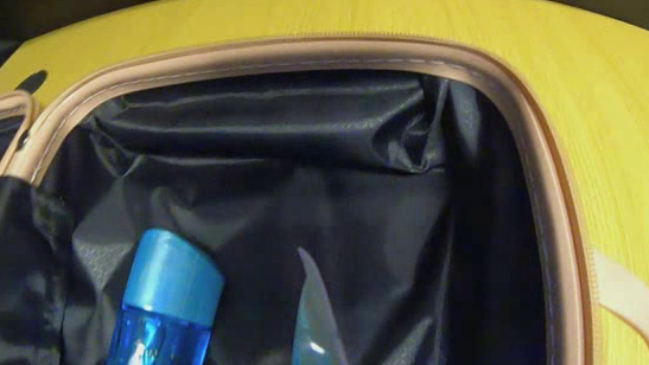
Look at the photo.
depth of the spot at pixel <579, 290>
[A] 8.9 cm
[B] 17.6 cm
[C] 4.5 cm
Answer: A
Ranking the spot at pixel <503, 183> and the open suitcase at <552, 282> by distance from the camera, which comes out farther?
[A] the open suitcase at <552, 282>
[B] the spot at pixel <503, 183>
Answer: B
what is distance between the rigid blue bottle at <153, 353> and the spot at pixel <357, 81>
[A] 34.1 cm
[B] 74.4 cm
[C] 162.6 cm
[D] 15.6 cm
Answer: D
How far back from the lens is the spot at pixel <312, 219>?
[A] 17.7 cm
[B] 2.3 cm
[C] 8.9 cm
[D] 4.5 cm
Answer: A
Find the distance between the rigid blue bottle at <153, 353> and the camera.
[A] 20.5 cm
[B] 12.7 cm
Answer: B
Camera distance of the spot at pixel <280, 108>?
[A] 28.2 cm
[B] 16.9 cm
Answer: B
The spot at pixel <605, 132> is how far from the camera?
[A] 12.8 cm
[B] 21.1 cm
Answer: B
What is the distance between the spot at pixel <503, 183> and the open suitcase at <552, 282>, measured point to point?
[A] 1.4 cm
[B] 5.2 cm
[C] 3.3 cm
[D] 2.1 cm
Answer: B
